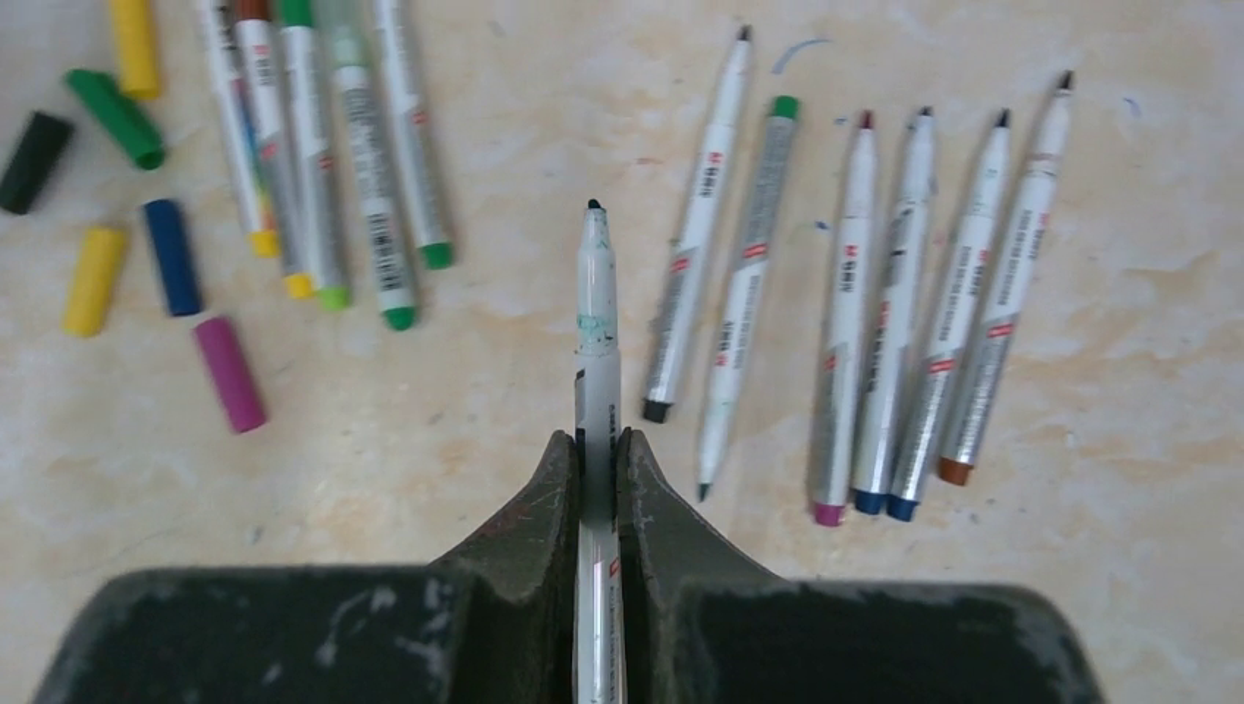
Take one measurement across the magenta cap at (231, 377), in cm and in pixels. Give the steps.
True size ≈ 4.2 cm
Edge pixels: (209, 319), (251, 429)
Size in pixels = √((251 - 209)² + (429 - 319)²) = 118 px
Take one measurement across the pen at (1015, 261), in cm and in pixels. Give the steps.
True size ≈ 13.5 cm
Edge pixels: (949, 481), (1073, 72)
Size in pixels = √((1073 - 949)² + (481 - 72)²) = 427 px
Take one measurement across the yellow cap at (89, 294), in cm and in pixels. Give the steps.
True size ≈ 4.1 cm
Edge pixels: (78, 334), (109, 229)
Size in pixels = √((109 - 78)² + (334 - 229)²) = 109 px
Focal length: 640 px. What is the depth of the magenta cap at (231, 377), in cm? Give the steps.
Distance = focal length · true size / size in pixels = 640 · 4.2 / 118 = 22.8 cm
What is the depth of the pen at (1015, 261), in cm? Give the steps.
Distance = focal length · true size / size in pixels = 640 · 13.5 / 427 = 20.2 cm
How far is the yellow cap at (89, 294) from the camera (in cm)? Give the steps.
Distance = focal length · true size / size in pixels = 640 · 4.1 / 109 = 24.1 cm
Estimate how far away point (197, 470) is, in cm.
23.8
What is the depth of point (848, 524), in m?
0.213
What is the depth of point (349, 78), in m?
0.218
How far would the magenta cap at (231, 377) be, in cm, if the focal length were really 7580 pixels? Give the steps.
Distance = focal length · true size / size in pixels = 7580 · 4.2 / 118 = 269.8 cm
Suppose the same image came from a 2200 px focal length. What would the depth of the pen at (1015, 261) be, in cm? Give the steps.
Distance = focal length · true size / size in pixels = 2200 · 13.5 / 427 = 69.6 cm
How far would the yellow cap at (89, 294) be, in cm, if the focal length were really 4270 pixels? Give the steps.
Distance = focal length · true size / size in pixels = 4270 · 4.1 / 109 = 160.6 cm
